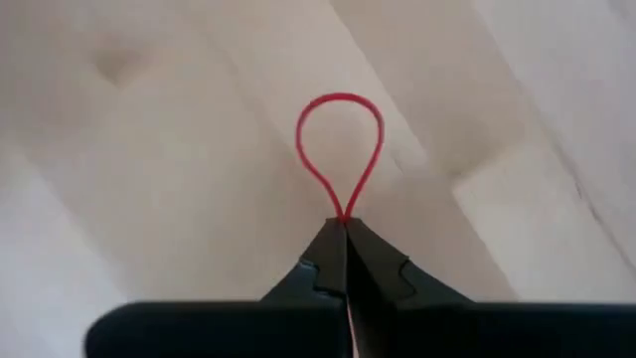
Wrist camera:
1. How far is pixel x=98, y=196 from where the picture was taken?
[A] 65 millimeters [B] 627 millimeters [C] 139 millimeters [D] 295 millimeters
C
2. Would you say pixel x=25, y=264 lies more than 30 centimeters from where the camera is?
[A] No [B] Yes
A
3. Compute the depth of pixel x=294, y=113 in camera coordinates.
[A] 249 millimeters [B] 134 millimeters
B
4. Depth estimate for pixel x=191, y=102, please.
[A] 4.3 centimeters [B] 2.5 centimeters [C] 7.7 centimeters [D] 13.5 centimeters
D
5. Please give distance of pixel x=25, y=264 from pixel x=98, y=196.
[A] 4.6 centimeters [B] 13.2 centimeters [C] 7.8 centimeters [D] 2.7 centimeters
A
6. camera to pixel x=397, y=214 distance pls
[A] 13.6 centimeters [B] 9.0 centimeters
A
